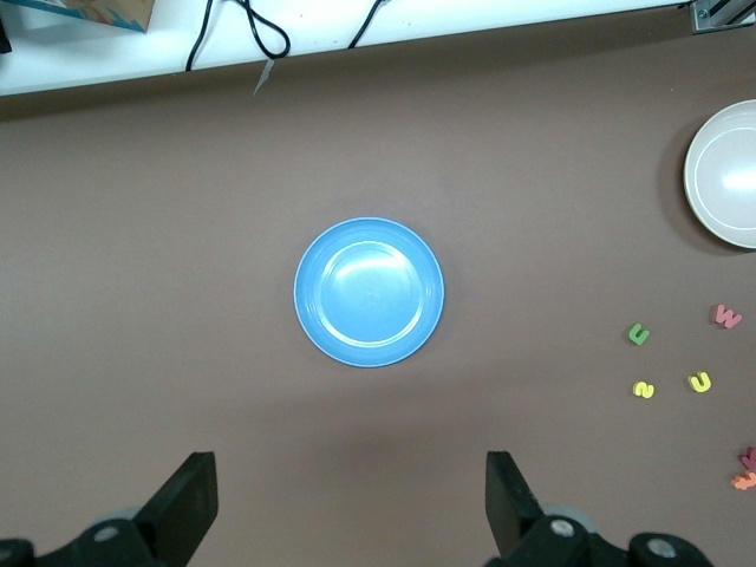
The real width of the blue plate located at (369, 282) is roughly 195 mm.
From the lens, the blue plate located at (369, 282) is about 616 mm away.
